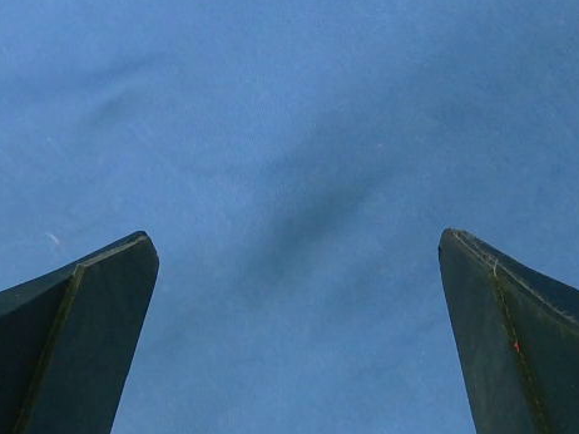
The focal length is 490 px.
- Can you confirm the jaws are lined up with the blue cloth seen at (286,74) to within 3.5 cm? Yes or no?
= yes
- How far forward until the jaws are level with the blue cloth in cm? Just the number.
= 10.2
